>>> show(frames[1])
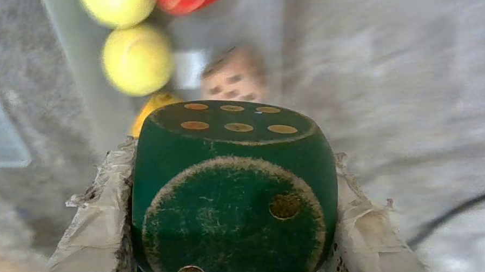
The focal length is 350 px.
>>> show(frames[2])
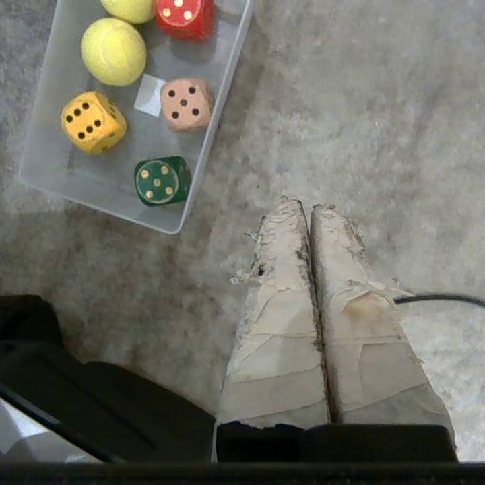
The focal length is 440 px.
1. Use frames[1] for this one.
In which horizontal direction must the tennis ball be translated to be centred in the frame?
right
